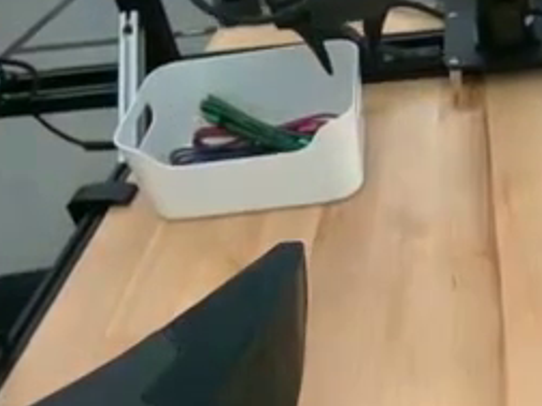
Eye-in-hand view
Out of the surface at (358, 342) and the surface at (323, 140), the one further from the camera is the surface at (323, 140).
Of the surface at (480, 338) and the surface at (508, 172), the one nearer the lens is the surface at (480, 338).
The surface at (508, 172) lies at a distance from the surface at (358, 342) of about twenty centimetres.
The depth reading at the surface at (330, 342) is forty-six centimetres.
